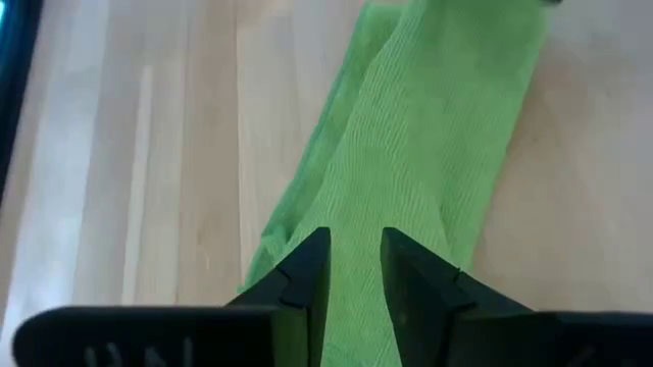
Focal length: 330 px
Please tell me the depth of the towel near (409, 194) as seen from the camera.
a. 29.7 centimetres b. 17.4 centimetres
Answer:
b. 17.4 centimetres
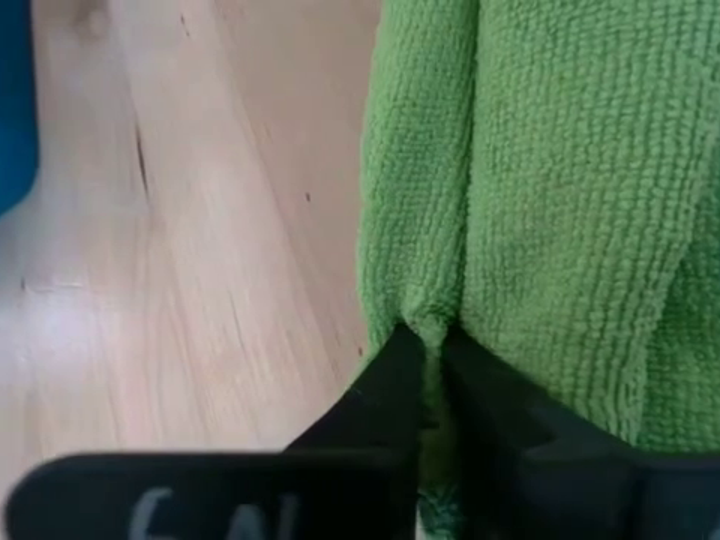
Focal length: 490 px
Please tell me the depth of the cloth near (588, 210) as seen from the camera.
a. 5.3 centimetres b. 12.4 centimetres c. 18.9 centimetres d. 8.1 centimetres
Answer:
d. 8.1 centimetres
